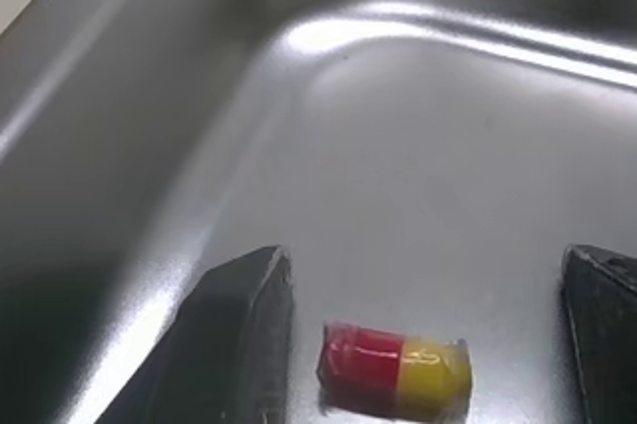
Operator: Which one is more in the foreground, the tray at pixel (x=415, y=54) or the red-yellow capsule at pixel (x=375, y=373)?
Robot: The red-yellow capsule.
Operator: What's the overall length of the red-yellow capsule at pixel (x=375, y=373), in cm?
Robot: About 2 centimeters.
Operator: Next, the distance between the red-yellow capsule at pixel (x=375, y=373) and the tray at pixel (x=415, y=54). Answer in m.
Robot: About 0.06 meters.
